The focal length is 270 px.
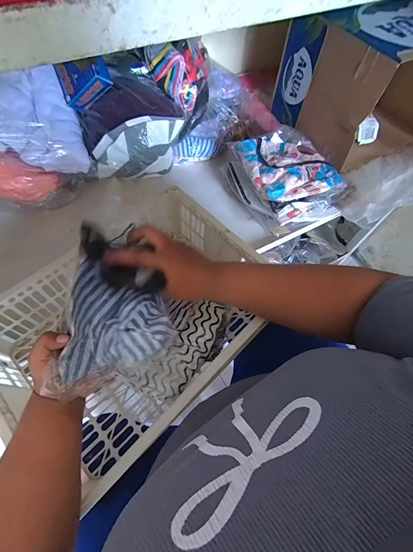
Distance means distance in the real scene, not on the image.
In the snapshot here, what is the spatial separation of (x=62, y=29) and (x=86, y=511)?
16.94 inches

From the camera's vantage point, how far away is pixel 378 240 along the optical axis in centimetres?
113.0

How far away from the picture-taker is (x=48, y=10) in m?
0.161

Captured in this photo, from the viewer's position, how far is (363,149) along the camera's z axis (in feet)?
2.606

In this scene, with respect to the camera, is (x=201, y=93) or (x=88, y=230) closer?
(x=88, y=230)

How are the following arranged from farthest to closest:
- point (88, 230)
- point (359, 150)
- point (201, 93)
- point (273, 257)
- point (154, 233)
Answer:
point (273, 257)
point (359, 150)
point (201, 93)
point (154, 233)
point (88, 230)

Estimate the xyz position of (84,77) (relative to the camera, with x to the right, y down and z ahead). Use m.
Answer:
(-0.268, -0.435, 0.594)

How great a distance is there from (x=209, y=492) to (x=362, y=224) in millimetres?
674

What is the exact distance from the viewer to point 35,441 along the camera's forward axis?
0.290 m

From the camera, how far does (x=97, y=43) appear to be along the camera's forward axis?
0.184 m

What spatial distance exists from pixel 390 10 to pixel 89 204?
0.857 m

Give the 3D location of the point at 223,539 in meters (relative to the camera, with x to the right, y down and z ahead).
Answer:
(0.012, 0.190, 0.196)

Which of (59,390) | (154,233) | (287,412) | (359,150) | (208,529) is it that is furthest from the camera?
(359,150)

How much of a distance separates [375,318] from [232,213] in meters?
0.506

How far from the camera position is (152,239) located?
0.371 meters

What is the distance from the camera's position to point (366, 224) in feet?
2.171

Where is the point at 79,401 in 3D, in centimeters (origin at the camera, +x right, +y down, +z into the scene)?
(-15.9, 15.6, 33.7)

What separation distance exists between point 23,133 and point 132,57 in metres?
0.303

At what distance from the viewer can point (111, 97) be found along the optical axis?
0.619m

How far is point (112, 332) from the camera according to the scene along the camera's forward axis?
350 mm

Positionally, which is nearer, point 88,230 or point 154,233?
point 88,230

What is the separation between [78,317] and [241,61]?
40.28 inches
